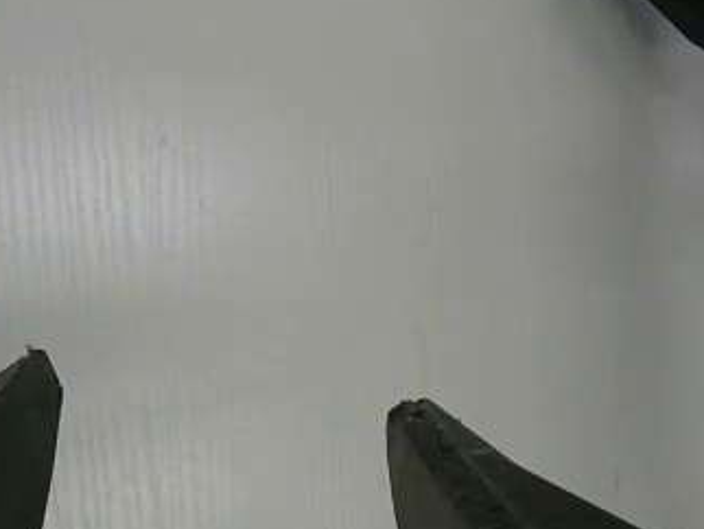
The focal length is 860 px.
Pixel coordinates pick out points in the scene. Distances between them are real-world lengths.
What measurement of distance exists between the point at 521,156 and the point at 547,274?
62mm

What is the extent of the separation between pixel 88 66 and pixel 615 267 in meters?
0.326

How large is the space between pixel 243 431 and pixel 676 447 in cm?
32.9

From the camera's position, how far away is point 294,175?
33.3 cm

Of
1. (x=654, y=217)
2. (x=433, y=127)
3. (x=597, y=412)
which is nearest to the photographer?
(x=433, y=127)

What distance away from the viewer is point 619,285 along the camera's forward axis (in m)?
0.497

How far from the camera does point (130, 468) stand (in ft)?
0.910

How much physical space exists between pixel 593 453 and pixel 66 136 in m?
0.333

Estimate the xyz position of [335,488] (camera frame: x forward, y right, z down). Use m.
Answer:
(0.341, -0.007, 0.090)

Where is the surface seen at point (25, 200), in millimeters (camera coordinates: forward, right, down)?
(257, -101, -20)

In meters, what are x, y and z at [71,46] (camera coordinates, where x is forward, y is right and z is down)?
(0.270, -0.090, -0.070)

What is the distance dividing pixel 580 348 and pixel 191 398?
24.6 centimetres

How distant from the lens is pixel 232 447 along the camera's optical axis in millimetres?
307

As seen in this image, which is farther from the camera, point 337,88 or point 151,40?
point 337,88

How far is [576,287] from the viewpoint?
0.466 meters

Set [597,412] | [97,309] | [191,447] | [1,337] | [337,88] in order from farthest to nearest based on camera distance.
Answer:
[597,412]
[337,88]
[191,447]
[97,309]
[1,337]

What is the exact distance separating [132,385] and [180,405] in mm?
20

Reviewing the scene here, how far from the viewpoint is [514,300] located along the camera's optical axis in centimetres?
42.8

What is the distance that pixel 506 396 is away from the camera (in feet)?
1.378

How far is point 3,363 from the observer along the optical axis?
0.249m

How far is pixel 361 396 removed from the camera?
0.354 metres

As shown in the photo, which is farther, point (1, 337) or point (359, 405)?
point (359, 405)
